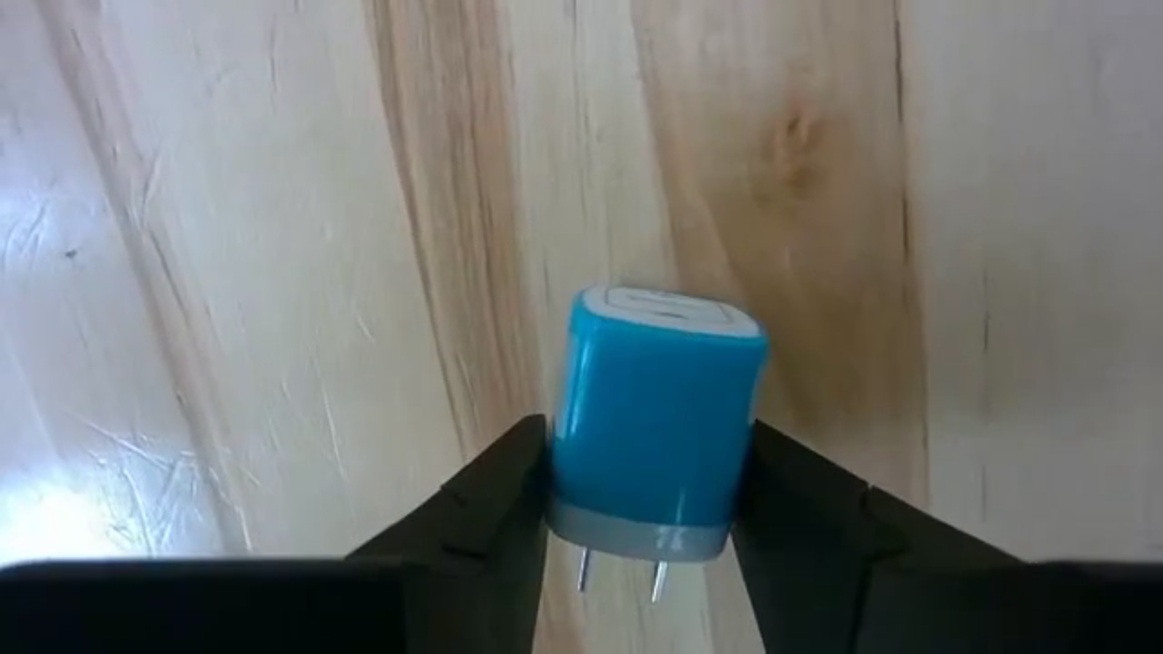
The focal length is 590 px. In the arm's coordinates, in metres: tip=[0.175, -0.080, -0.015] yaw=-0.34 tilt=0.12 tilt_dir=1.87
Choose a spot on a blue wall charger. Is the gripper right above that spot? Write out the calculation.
Blue wall charger: pixel (656, 427)
Spot straight below the gripper: (641, 435)
Error right in the picture ≈ 0.001 m
Error up in the picture ≈ 0.015 m
Picture right, in the arm's axes = (cos(yaw), sin(yaw)) = (cos(-0.34), sin(-0.34)) = (0.943, -0.333)
Picture up, in the arm's axes = (-sin(yaw), cos(yaw)) = (0.333, 0.943)
Move = error right * picture right + error up * picture up = 0.001 * (0.943, -0.333) + 0.015 * (0.333, 0.943) = (0.006, 0.014) m
New position = tip + move = (0.175, -0.080) + (0.006, 0.014) = (0.181, -0.066) m
Length of the move = sqrt(0.006^2 + 0.014^2) = 0.015 m
Lined up (within 0.02 m)? 0.015 < 0.02, so yes
